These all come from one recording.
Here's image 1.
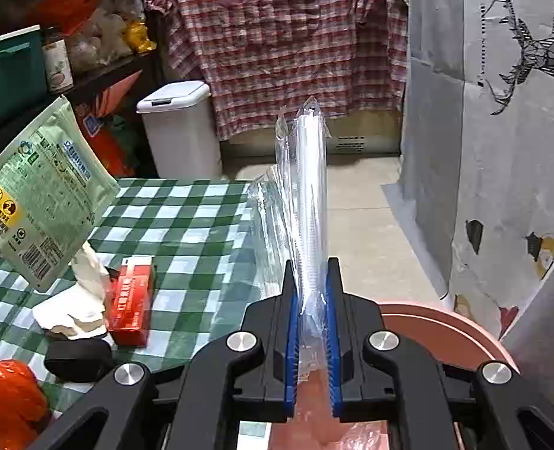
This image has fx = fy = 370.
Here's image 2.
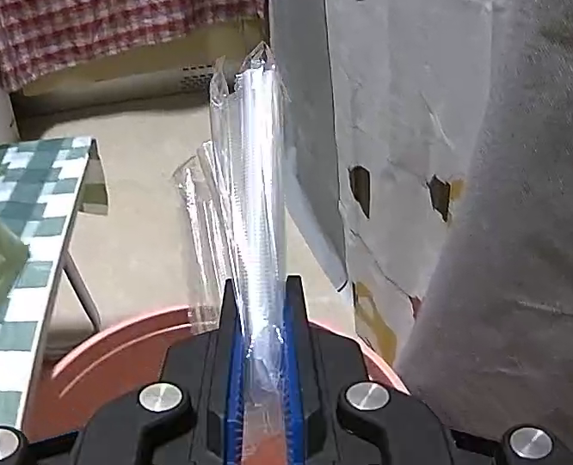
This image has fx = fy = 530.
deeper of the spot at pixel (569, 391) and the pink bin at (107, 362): The pink bin at (107, 362).
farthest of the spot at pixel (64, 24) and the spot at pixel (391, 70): The spot at pixel (64, 24).
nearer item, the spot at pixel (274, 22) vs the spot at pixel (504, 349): The spot at pixel (504, 349).
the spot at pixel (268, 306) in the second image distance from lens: 0.125 m.
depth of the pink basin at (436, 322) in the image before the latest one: 0.364 m.
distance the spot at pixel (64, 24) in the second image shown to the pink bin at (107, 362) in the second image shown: 0.924 m.
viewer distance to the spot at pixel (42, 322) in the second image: 0.320 m.
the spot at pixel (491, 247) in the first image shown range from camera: 0.473 m.
